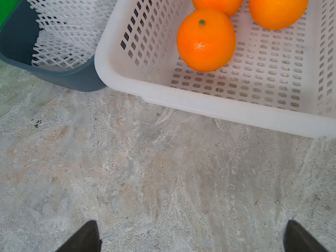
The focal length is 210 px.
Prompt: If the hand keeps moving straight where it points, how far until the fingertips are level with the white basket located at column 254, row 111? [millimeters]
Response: 88

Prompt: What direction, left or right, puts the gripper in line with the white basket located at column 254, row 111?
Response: right

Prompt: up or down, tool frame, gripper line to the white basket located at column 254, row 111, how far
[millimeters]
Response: up by 11

